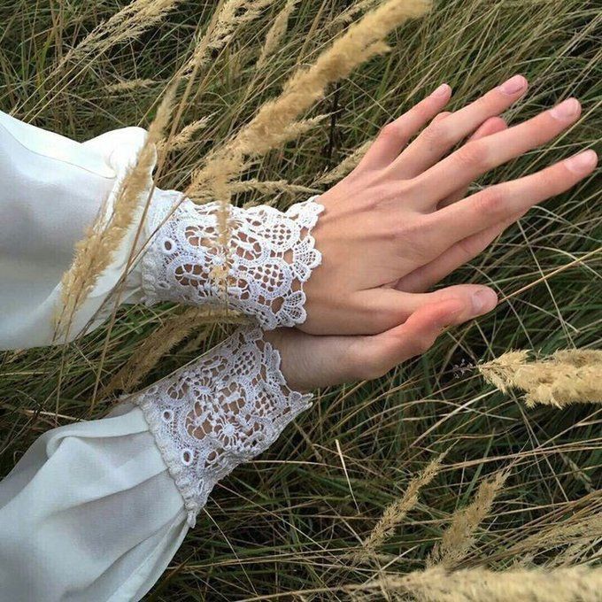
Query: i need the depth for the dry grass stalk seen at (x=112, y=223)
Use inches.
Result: Roughly 15.8 in.
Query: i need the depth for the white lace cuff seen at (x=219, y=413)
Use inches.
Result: Roughly 20.1 in.
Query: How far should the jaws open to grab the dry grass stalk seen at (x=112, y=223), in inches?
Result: Roughly 0.5 in.
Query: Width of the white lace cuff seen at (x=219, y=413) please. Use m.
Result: Roughly 0.081 m.
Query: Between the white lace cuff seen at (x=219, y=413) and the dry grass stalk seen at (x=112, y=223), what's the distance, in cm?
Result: Roughly 14.4 cm.
